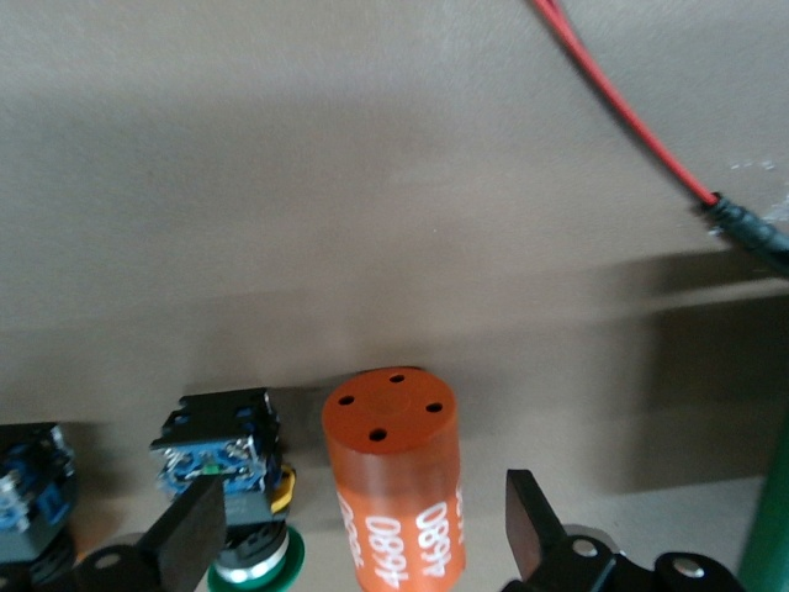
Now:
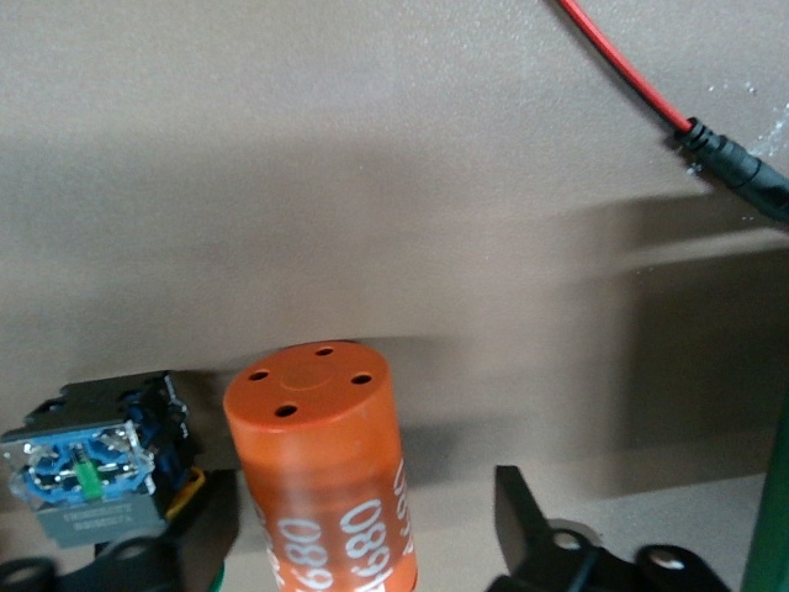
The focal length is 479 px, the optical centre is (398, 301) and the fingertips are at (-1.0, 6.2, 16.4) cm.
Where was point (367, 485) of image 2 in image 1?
[437, 492]
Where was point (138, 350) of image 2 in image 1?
[239, 371]
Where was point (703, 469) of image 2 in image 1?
[707, 472]
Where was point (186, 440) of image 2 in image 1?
[278, 443]
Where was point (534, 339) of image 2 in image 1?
[570, 367]
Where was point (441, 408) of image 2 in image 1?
[489, 421]
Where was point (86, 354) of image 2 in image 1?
[197, 373]
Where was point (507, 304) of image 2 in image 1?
[550, 338]
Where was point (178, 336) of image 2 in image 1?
[272, 361]
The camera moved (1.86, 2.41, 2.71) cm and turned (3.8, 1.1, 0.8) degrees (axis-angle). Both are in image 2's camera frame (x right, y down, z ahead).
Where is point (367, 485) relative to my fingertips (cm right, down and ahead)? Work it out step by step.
Match in image 1: (437, 492)
Lens distortion: small
Corrected for the turn = (437, 492) rotated by (-3.8, -1.1, -0.8) degrees = (432, 529)
Disparity in x = 432 - 367 = 65 px
Pixels from centre = 432 - 398 = 34 px
Depth = (focal length × move right - pixels from centre × move ahead) / disparity = (479 × 1.86 - 34 × 2.71) / 65 = (890.94 - 92.14) / 65 = 798.8 / 65 = 12.3 cm
Right of the camera = (x - centre x) × depth / focal length = (367 - 398) × 12.3 / 479 = -0.8 cm
Down from the camera = (y - centre y) × depth / focal length = (485 - 301) × 12.3 / 479 = 4.7 cm
From the fingertips = (right, down, depth) - fingertips = (-0.8, 4.7, 12.3) - (-1.0, 6.2, 16.4) = (0.2, -1.5, -4.1) cm
If I closed now, would that point be between the fingertips? no
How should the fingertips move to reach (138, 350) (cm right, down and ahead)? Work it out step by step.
Match in image 1: (239, 371)
Lens distortion: small
Corrected for the turn = (239, 371) rotated by (-3.8, -1.1, -0.8) degrees = (228, 407)
Disparity in x = 228 - 138 = 90 px
Pixels from centre = 228 - 398 = -170 px
Depth = (focal length × move right - pixels from centre × move ahead) / disparity = (479 × 1.86 - (-170) × 2.71) / 90 = (890.94 - (-460.7)) / 90 = 1351.64 / 90 = 15.0 cm
Right of the camera = (x - centre x) × depth / focal length = (138 - 398) × 15.0 / 479 = -8.1 cm
Down from the camera = (y - centre y) × depth / focal length = (350 - 301) × 15.0 / 479 = 1.5 cm
From the fingertips = (right, down, depth) - fingertips = (-8.1, 1.5, 15.0) - (-1.0, 6.2, 16.4) = (-7.1, -4.7, -1.4) cm
If I closed now, would that point be between the fingertips? no
